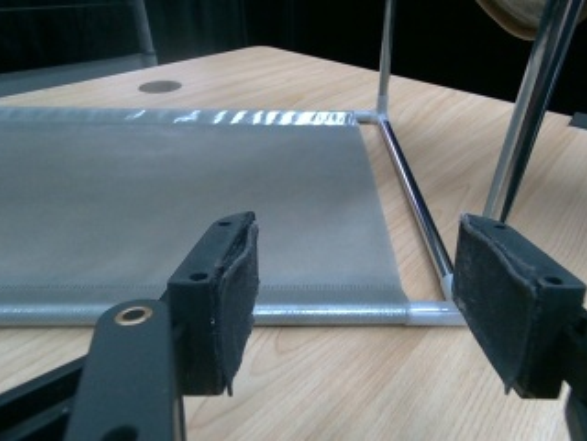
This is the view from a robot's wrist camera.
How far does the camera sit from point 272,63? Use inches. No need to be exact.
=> It's roughly 24 in from the lens.
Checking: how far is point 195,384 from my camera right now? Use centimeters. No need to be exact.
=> That's 8 cm.
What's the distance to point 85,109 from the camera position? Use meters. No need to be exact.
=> Looks like 0.42 m.
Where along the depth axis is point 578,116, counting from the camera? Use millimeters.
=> The depth is 413 mm.
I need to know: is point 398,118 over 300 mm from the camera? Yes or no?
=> Yes.
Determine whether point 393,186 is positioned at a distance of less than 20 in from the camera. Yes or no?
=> Yes.
